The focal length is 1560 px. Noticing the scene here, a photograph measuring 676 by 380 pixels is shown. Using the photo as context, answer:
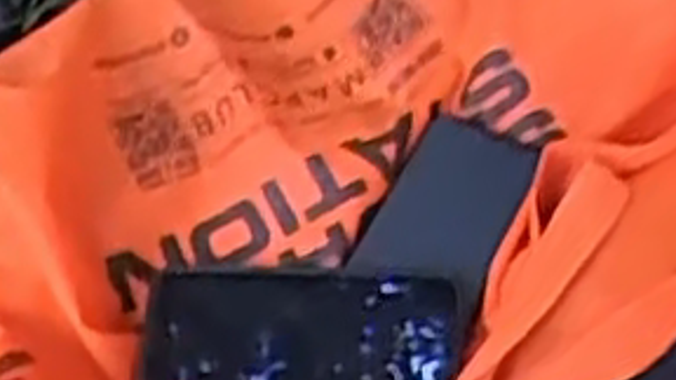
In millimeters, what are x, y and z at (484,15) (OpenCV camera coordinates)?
(71, -85, 768)

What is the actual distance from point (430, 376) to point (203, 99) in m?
0.18

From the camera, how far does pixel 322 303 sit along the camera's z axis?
2.365ft

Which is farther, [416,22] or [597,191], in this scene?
[416,22]

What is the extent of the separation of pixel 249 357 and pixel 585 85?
0.675 feet

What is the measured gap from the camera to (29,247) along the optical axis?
0.72 metres

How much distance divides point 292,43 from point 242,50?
0.03 meters

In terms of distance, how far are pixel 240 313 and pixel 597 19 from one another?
0.730 ft

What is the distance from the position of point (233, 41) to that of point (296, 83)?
0.130 ft

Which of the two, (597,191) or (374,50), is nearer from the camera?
(597,191)

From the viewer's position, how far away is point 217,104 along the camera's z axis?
77.1 cm

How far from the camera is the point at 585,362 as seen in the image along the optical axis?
0.66 m

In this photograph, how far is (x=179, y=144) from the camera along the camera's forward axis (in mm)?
759

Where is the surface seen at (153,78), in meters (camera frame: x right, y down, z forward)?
(-0.092, -0.055, 0.771)

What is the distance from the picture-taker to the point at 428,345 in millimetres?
710

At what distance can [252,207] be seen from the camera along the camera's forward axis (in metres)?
0.74

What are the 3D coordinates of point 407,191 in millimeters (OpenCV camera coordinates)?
(33, 1, 747)

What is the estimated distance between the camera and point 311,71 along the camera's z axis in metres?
0.79

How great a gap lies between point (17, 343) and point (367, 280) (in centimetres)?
16.3

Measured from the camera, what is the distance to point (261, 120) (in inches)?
29.44
